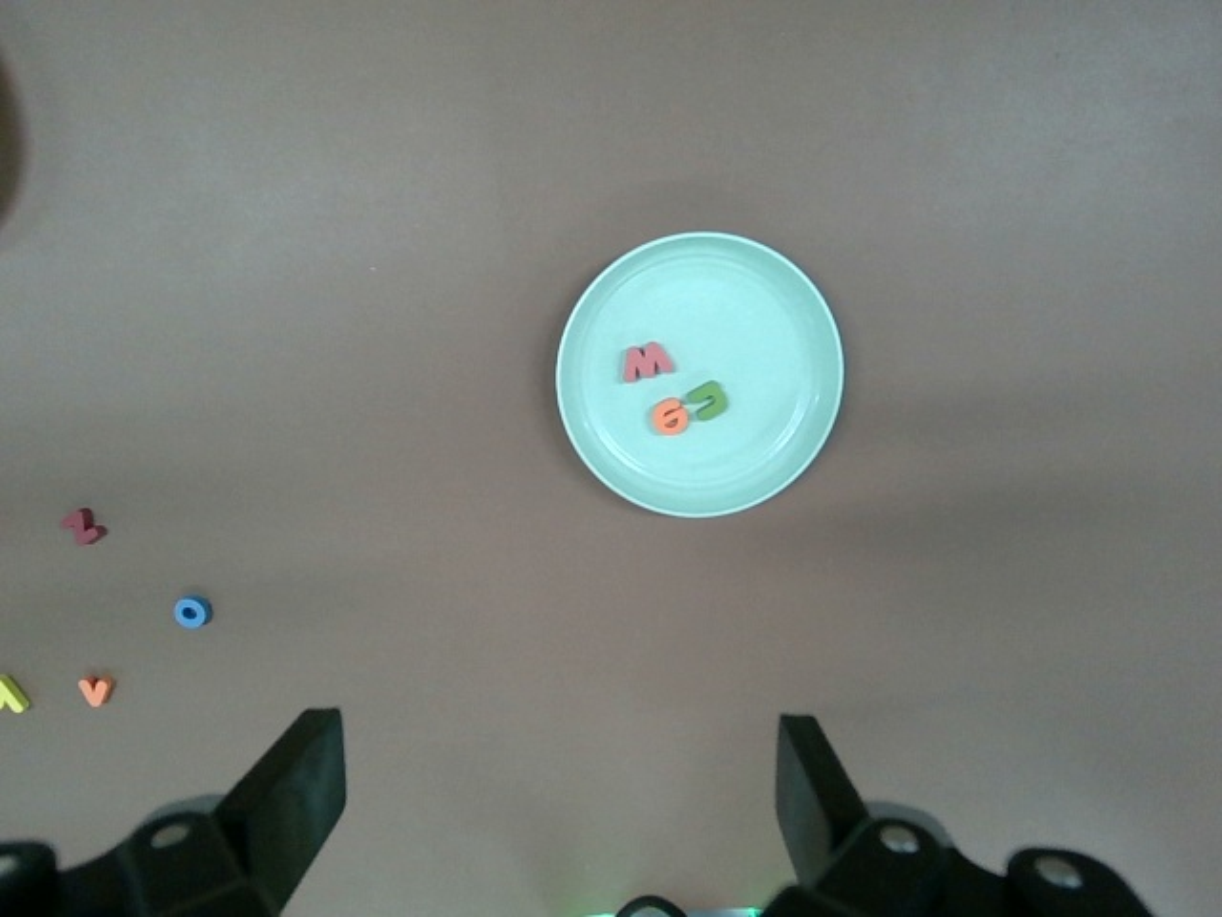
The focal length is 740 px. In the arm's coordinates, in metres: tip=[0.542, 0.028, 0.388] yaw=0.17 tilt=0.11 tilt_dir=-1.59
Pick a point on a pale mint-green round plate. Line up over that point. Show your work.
Pale mint-green round plate: at (736, 319)
Spot straight below the gripper: (606, 424)
Error right in the picture: about 0.092 m
Error up in the picture: about 0.075 m
Picture right, in the arm's axes = (cos(yaw), sin(yaw)) = (cos(0.17), sin(0.17)) = (0.986, 0.169)
Picture up, in the arm's axes = (-sin(yaw), cos(yaw)) = (-0.169, 0.986)
Move = error right * picture right + error up * picture up = 0.092 * (0.986, 0.169) + 0.075 * (-0.169, 0.986) = (0.078, 0.089) m
Goal = tip + move = (0.542, 0.028) + (0.078, 0.089) = (0.620, 0.117) m
Length of the move = sqrt(0.078^2 + 0.089^2) = 0.118 m
Lined up to begin with (within 0.02 m)? 0.118 >= 0.02, so no
